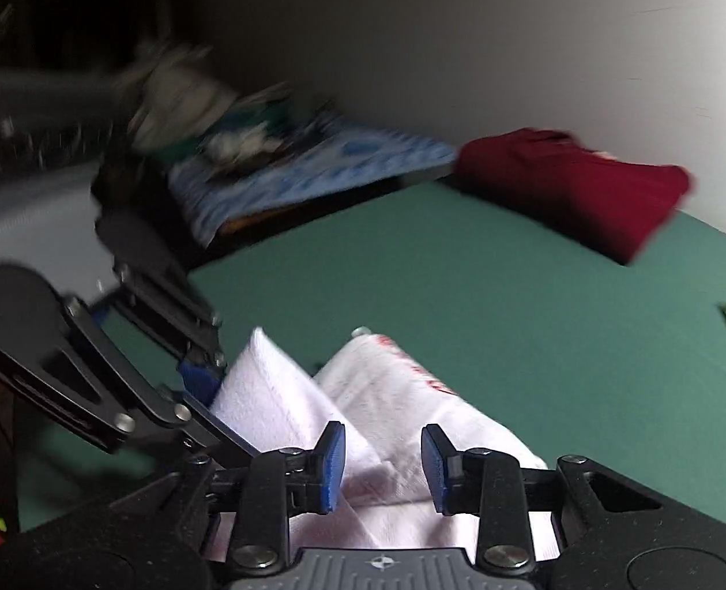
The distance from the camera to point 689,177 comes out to 43 centimetres.
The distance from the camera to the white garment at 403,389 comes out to 22 centimetres.
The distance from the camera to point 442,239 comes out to 45 centimetres.
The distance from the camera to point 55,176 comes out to 15 centimetres.
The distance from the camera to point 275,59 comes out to 119 centimetres.
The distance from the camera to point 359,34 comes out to 88 centimetres.
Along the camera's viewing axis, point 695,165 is 44 centimetres out.
